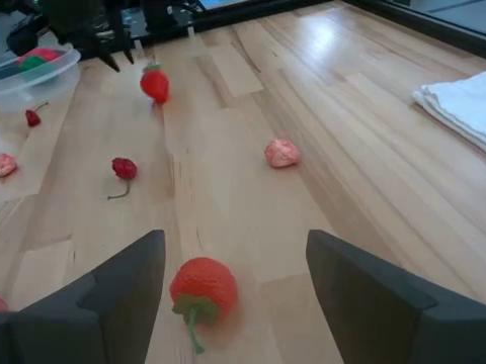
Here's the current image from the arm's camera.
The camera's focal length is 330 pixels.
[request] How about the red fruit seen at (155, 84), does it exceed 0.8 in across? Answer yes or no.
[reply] yes
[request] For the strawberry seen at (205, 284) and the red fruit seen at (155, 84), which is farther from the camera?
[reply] red fruit
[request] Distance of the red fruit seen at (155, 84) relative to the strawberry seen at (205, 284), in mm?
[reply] 305
